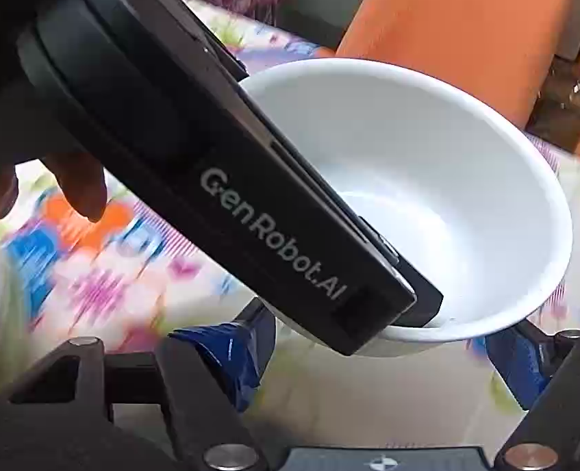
Compare the spot at [534, 345] with the spot at [567, 284]: which one is closer to the camera? The spot at [534, 345].
How far from the spot at [567, 284] is the spot at [391, 111], in inches? Round it. 8 inches.
How far away from the viewer does the spot at [391, 111] sit, in inches? Round it. 6 inches.
So how far away from us is the spot at [20, 200] in this picture, in inches? Round it. 13 inches.
what depth is the spot at [325, 355] at
I need it in inches. Round it. 10 inches.
